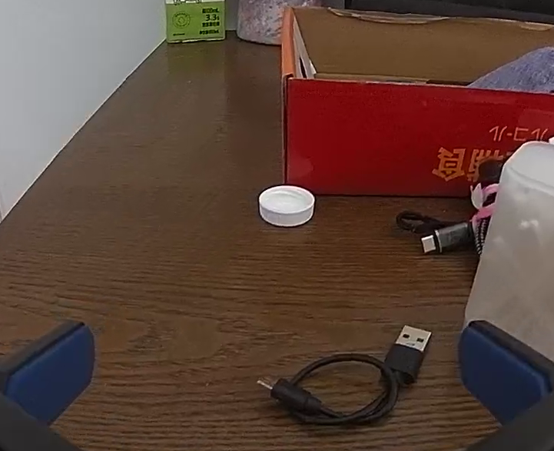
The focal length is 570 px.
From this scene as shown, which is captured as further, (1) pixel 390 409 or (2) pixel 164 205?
(2) pixel 164 205

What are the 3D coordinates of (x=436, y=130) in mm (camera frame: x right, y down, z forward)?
(89, -52, 309)

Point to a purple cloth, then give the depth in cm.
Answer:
[536, 70], 37.2 cm

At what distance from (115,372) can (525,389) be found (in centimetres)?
16.1

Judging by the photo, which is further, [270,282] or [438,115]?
[438,115]

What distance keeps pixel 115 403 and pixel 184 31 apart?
1.802ft

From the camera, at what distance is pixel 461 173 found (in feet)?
1.062

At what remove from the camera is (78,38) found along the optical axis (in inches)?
30.33

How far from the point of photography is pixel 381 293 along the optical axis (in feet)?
0.855

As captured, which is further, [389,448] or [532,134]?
[532,134]

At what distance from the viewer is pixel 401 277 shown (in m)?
0.271

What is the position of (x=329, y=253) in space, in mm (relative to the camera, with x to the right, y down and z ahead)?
(26, 14, 288)

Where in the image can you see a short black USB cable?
(344,385)

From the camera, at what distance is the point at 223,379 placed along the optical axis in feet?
0.704

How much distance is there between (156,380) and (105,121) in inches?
11.25

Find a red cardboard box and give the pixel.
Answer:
(436, 139)

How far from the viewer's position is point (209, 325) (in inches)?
9.54

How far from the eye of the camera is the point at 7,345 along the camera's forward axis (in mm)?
224

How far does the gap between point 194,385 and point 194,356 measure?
0.051 feet

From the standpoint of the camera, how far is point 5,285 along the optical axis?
0.259 metres
